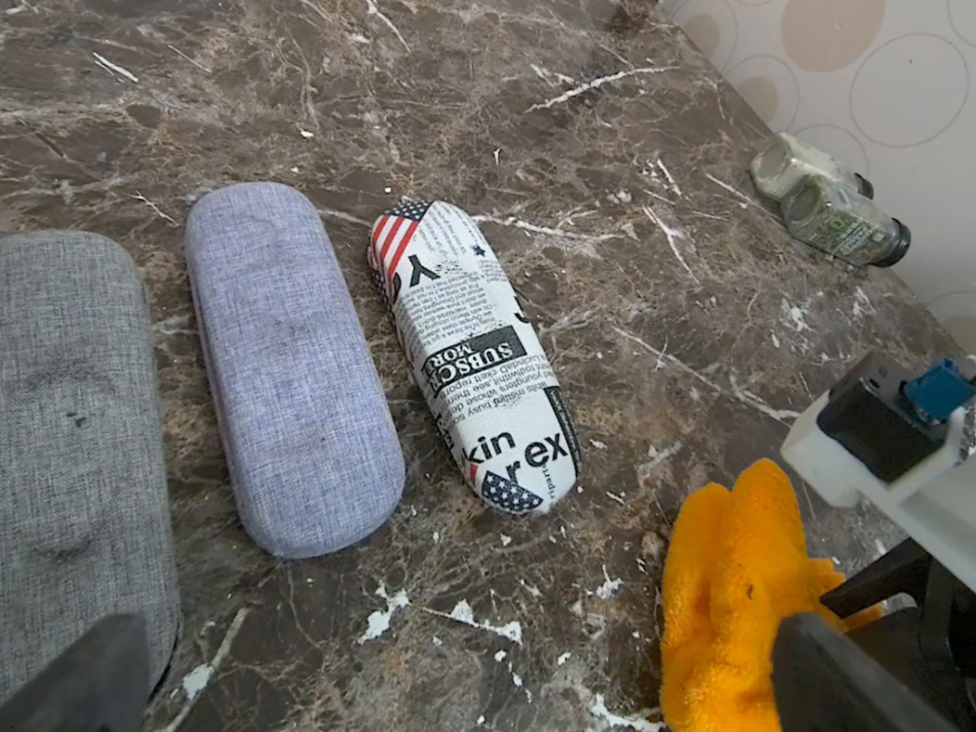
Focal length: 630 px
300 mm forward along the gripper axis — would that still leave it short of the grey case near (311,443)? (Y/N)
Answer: N
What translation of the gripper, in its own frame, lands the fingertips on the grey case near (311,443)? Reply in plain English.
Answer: The TCP reaches the grey case near (311,443) after a tool-frame translation of 53 mm left, 59 mm down and 118 mm forward.
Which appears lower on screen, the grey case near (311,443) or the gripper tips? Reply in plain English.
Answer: The gripper tips are lower in the picture.
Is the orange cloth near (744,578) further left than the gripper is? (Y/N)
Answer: N
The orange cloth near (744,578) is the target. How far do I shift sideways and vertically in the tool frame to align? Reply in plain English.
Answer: Move the gripper 121 mm right and 128 mm down.
